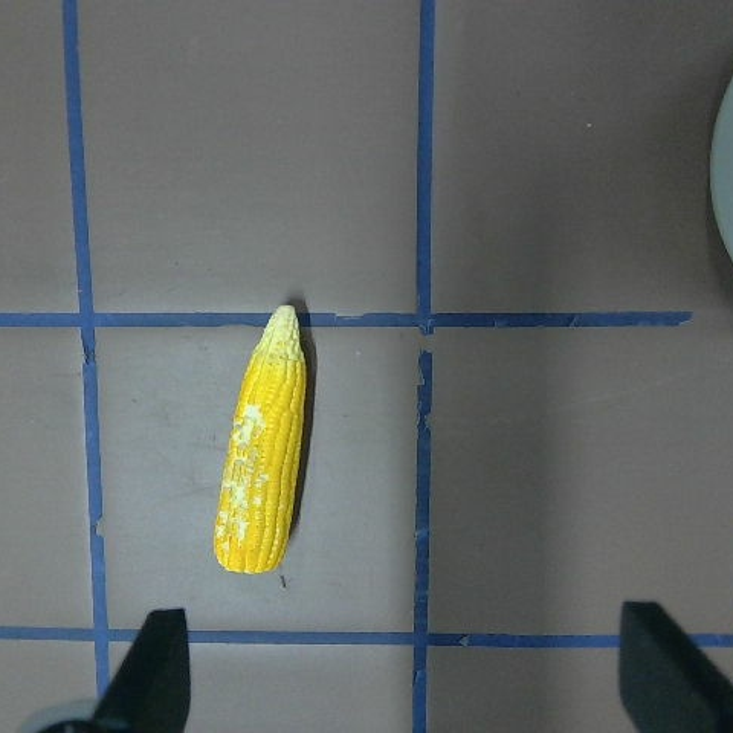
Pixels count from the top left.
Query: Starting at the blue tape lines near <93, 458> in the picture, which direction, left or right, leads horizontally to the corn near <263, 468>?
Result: Right.
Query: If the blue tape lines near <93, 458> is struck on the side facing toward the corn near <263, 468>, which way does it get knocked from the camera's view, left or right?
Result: Left.
